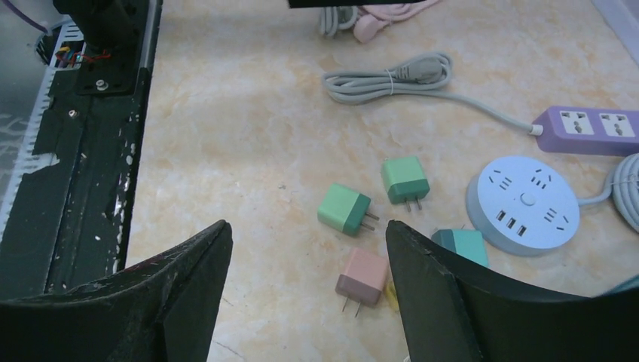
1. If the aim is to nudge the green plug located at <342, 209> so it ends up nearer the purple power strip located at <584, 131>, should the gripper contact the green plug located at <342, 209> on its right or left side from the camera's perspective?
left
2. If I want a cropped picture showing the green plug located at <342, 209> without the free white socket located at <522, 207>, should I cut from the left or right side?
right
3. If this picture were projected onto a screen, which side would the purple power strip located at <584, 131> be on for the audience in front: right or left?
right
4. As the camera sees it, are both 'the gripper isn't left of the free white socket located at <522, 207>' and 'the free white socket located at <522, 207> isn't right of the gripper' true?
no
